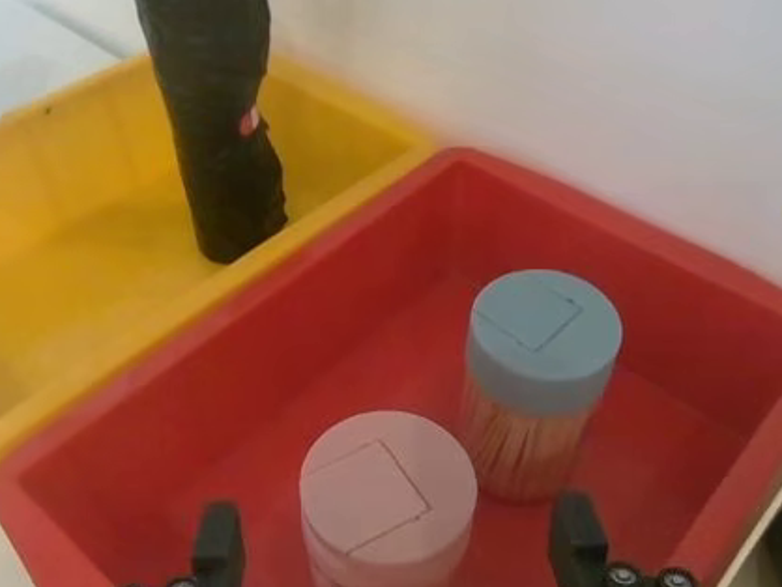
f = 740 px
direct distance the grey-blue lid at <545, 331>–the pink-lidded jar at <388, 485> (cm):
8
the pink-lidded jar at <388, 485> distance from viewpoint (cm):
21
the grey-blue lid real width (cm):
5
